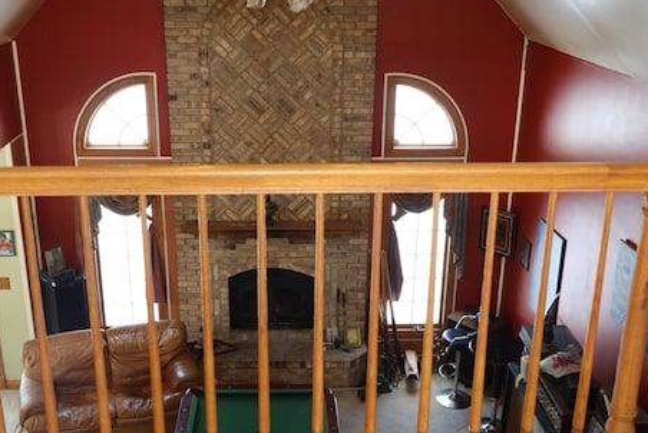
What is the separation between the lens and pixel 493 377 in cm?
777

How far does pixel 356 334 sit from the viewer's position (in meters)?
8.27

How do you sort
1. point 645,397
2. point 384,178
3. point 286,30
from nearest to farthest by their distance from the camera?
point 384,178 < point 645,397 < point 286,30

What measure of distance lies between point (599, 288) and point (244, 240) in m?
6.23

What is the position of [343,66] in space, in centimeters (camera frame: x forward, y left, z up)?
(760, -19, 153)

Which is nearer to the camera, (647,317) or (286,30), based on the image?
(647,317)

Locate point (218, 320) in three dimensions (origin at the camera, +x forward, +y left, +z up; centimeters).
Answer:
(817, 117, -116)

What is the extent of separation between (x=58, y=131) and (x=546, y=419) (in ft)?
18.3

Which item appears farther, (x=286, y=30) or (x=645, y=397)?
(x=286, y=30)

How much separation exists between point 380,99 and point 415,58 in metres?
0.55

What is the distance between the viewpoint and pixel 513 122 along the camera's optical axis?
26.6ft

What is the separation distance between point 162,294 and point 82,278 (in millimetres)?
899

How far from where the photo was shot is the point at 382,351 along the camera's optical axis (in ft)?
27.4

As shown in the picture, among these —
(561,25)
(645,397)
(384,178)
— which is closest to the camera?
(384,178)

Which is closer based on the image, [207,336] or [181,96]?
[207,336]

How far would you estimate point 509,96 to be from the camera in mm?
7987

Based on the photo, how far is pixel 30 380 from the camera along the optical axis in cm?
685

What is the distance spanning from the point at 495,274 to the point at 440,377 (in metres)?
1.30

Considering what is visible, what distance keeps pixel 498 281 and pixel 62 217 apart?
4913 mm

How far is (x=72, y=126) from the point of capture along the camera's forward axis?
7.75m

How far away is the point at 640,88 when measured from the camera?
5.36 metres

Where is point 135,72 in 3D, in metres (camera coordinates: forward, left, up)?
(7.63, 1.97, 1.50)

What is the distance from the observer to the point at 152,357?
1917 millimetres
